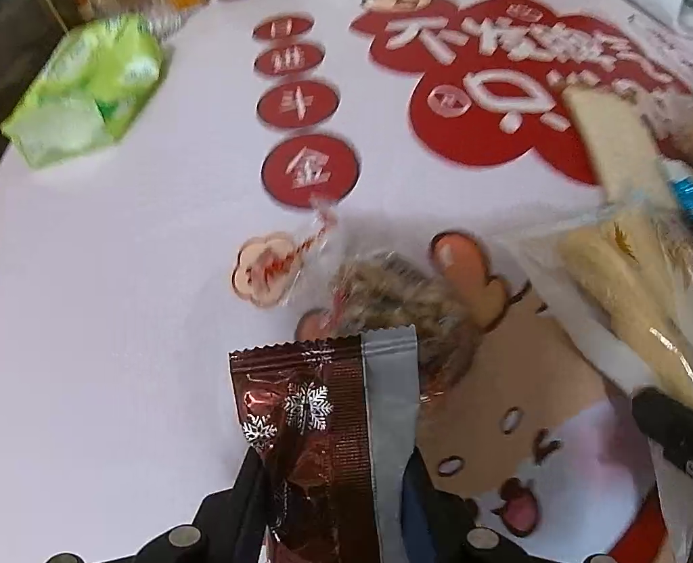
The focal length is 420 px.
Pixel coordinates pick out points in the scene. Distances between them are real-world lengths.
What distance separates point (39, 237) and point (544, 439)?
332 millimetres

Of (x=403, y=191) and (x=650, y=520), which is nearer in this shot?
(x=650, y=520)

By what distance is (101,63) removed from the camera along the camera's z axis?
0.917 feet

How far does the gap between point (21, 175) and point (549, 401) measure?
431 mm

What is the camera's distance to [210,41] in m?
0.343

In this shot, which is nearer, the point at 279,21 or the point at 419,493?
the point at 419,493

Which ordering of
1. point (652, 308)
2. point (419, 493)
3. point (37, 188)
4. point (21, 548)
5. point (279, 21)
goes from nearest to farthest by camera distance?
point (419, 493) → point (652, 308) → point (21, 548) → point (37, 188) → point (279, 21)

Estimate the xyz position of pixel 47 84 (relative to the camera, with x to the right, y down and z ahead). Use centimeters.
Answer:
(-23.1, -17.1, 24.2)

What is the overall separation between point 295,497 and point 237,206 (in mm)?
168

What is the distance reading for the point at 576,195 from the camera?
213 millimetres

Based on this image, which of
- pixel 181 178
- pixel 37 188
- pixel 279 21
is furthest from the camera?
pixel 279 21

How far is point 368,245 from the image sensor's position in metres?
0.205

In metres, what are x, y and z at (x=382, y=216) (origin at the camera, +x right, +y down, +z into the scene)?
(0.019, -0.033, 0.213)

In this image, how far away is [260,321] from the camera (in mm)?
189

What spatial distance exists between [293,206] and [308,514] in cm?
16.2

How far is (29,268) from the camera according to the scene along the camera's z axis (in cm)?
22.8

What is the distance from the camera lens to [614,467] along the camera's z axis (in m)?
0.142

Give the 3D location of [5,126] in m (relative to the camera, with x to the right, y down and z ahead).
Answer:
(-0.269, -0.143, 0.237)

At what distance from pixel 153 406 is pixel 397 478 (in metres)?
0.127

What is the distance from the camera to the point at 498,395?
0.163 metres

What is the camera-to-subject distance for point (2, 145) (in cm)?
57.4

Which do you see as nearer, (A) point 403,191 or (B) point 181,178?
(A) point 403,191

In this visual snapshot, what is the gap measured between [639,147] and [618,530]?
22.5cm
